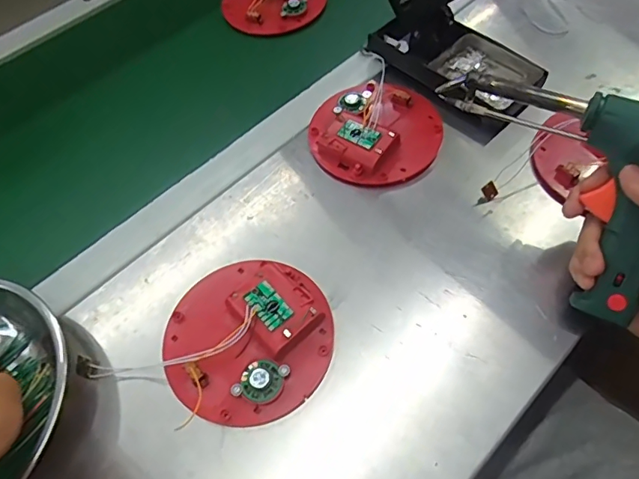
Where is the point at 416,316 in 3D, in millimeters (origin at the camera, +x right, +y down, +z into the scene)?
(73, 57, 360)

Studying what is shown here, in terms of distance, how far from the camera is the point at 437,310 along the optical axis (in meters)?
0.361

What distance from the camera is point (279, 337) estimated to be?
33.9 centimetres

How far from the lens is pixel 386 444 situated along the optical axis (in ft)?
1.033

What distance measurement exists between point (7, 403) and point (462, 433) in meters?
0.283

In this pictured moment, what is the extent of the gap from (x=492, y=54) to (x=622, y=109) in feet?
0.665

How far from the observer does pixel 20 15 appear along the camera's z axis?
2.518 feet

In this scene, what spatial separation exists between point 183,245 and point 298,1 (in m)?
0.332

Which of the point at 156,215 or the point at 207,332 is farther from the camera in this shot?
the point at 156,215

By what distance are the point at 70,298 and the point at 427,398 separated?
28.8cm

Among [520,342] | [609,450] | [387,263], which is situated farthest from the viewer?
[609,450]

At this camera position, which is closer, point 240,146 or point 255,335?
point 255,335

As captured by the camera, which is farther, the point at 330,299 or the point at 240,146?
the point at 240,146

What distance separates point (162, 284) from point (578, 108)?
1.095 feet

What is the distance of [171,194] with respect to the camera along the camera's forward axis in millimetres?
455

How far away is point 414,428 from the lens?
12.44 inches

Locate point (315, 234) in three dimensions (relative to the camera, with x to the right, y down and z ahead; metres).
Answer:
(-0.004, -0.004, 0.403)

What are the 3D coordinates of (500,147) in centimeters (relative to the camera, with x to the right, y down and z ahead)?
(17.5, -8.9, 46.0)

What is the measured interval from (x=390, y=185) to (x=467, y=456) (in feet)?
0.720

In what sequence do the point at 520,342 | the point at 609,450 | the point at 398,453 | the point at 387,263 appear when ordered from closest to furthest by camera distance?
the point at 398,453 → the point at 520,342 → the point at 387,263 → the point at 609,450

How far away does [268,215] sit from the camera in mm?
420

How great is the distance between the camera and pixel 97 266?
0.416 metres

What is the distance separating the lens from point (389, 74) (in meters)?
0.499
